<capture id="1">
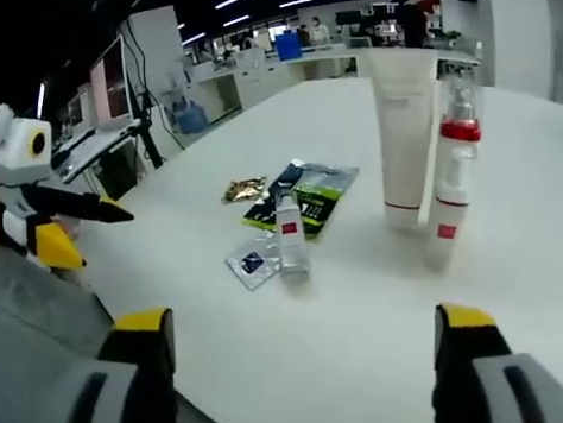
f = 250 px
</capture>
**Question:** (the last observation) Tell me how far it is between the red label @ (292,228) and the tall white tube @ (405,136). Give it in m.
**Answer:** 0.142 meters

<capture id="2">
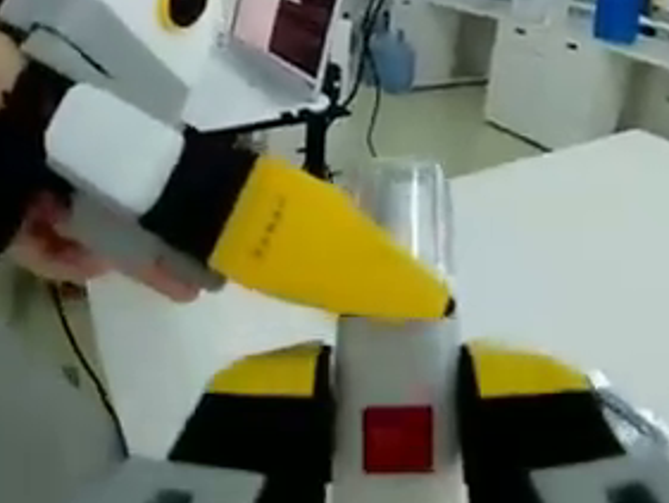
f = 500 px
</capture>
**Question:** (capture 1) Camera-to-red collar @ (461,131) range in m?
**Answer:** 0.150 meters

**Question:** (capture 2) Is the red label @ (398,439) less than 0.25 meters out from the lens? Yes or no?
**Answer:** Yes

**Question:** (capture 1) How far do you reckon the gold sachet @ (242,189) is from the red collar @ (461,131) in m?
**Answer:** 0.323 meters

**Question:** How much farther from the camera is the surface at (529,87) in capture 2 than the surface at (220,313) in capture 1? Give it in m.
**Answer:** 2.464 meters

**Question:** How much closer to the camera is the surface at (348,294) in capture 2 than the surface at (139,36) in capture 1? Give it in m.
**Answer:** 2.939 meters

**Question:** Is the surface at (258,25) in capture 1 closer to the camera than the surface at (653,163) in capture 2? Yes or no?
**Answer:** No

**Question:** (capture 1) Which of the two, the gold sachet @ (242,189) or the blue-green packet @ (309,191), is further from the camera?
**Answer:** The gold sachet

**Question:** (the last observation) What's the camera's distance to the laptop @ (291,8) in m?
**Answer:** 0.630 meters

